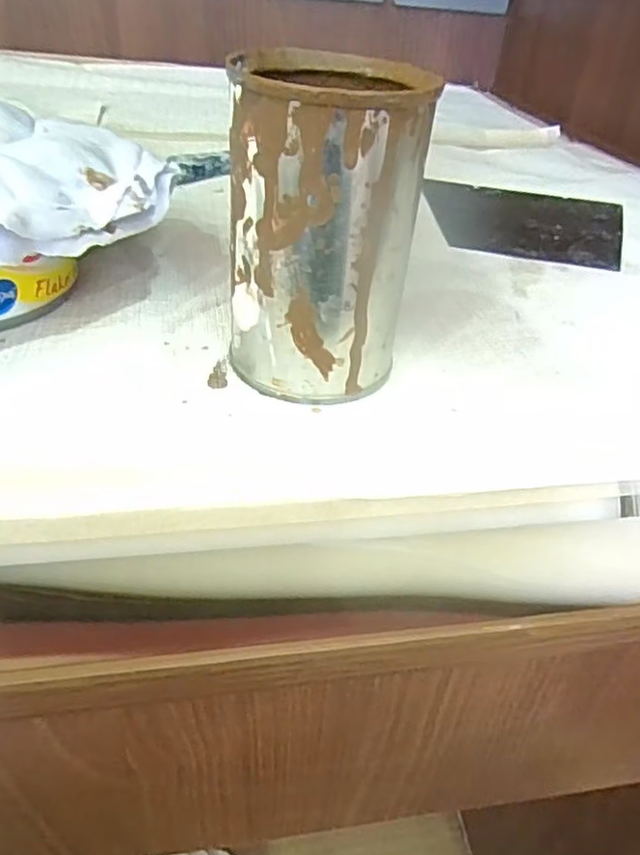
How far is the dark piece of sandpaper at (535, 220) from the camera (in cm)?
33.0
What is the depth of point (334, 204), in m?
0.161
